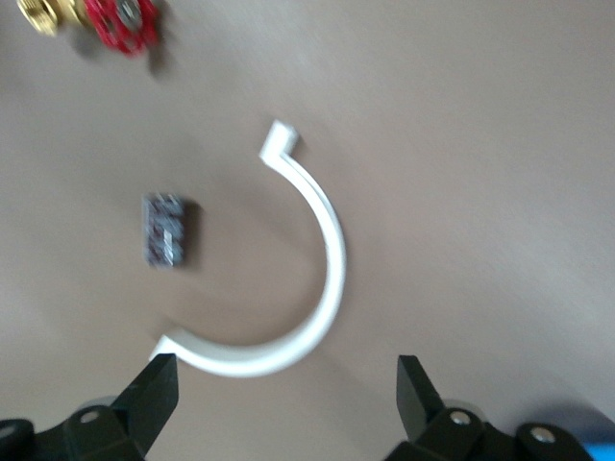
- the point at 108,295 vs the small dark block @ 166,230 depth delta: 0.050 metres
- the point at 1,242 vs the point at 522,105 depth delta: 0.083 metres
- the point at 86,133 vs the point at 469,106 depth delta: 0.047 metres
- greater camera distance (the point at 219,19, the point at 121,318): The point at 121,318
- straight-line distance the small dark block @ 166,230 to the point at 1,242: 0.170 metres
